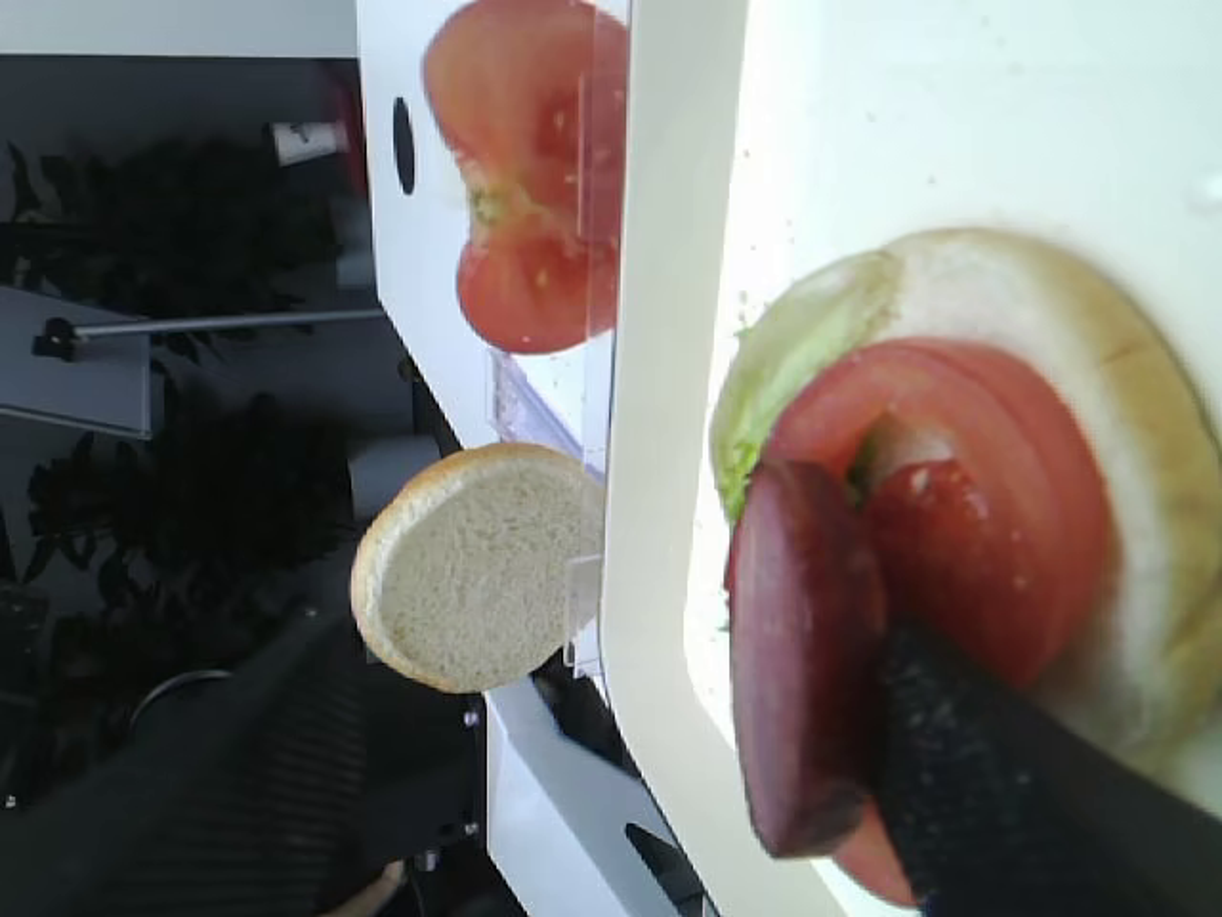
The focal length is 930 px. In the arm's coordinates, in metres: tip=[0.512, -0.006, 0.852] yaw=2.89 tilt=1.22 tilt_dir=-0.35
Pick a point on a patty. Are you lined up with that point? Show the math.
Patty: pixel (800, 667)
Where the gripper would land if it went straight down: (769, 657)
Offset right in the picture ≈ 0.008 m
Offset up in the picture ≈ 0.003 m
Picture right, in the arm's axes = (cos(yaw), sin(yaw)) = (cos(2.89), sin(2.89)) = (-0.969, 0.249)
Picture up, in the arm's axes = (-sin(yaw), cos(yaw)) = (-0.249, -0.969)
Move = offset right × picture right + offset up × picture up = 0.008 × (-0.969, 0.249) + 0.003 × (-0.249, -0.969) = (-0.008, -0.001) m
Goal = tip + move = (0.512, -0.006) + (-0.008, -0.001) = (0.504, -0.007) m
Length of the move = √((-0.008)² + (-0.001)²) = 0.008 m
Lined up (within 0.02 m)? 0.008 < 0.02, so yes
